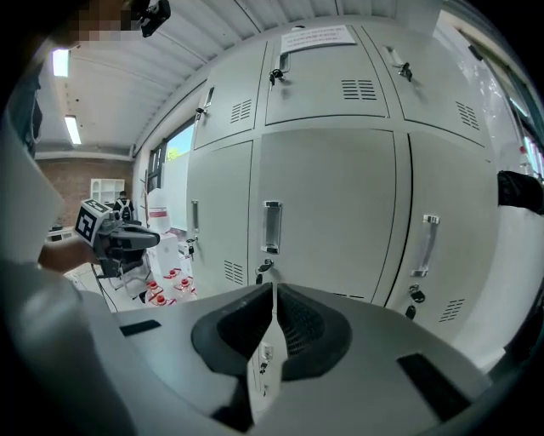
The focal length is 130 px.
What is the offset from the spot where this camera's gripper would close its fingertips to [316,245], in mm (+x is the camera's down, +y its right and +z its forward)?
(1, 94, 143)

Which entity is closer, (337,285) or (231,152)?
(337,285)

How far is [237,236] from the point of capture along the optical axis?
34.0 cm

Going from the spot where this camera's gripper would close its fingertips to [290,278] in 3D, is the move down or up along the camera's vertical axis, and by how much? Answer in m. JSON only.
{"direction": "down", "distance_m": 0.085}

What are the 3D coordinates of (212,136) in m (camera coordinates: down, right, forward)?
(-0.272, -0.203, 0.357)

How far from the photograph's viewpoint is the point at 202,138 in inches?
14.89

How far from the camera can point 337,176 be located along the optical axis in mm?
222

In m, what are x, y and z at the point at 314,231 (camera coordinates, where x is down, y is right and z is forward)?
(0.024, 0.081, 0.249)

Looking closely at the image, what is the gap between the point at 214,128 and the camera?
35.1cm

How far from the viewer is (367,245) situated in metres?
0.208

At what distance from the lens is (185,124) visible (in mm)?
1705

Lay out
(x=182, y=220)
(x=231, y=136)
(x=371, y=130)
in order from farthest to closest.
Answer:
(x=182, y=220) → (x=231, y=136) → (x=371, y=130)

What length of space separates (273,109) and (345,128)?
0.594 ft

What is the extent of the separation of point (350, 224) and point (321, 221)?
55mm

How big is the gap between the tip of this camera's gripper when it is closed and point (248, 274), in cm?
26.1

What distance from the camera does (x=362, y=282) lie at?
214 mm

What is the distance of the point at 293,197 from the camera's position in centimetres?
26.2

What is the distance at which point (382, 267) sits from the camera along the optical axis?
0.196 metres

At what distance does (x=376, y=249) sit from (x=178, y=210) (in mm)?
2491

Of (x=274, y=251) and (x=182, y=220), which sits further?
(x=182, y=220)

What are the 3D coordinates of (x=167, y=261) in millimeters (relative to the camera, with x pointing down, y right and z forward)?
(480, -1195, 1157)

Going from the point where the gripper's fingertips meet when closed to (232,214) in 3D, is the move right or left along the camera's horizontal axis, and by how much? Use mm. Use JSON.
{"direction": "left", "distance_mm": 105}

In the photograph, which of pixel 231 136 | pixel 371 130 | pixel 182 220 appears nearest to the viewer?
pixel 371 130

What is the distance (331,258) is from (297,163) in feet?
0.676

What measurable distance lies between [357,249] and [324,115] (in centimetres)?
28.2

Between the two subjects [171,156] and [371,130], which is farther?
[171,156]

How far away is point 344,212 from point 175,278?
61.81 inches
